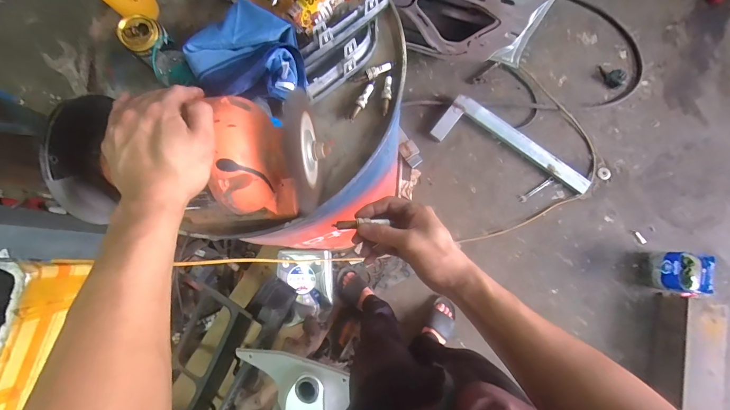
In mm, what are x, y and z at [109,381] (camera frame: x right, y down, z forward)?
(-172, 119, 224)

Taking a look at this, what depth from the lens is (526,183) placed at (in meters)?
1.429

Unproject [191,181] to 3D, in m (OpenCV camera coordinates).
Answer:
(-0.172, -0.023, 0.329)

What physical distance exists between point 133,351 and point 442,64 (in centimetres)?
161.0

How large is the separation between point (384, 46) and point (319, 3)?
122 millimetres

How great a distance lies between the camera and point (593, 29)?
1.556 m

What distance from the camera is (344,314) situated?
1.380m

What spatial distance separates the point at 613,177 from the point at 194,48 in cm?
161.0

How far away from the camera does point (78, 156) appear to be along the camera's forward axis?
37.6cm

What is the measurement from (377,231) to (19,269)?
1149 millimetres

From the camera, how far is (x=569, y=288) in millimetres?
1349

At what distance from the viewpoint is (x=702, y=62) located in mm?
1496

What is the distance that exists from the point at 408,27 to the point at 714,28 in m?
1.469

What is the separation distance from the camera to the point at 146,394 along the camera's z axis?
0.240 metres

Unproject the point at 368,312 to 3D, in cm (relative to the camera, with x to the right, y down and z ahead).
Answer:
(1.3, 41.0, 126.2)

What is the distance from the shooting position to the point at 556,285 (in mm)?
1360

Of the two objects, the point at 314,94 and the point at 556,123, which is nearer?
the point at 314,94

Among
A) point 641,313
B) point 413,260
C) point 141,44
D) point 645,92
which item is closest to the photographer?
point 413,260

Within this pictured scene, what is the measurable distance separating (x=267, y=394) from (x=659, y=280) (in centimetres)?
146.5

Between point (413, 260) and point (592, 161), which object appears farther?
point (592, 161)

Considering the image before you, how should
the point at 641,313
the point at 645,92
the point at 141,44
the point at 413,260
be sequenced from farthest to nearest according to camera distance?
the point at 645,92, the point at 641,313, the point at 141,44, the point at 413,260

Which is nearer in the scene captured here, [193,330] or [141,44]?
[141,44]

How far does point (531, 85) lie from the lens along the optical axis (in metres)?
1.505
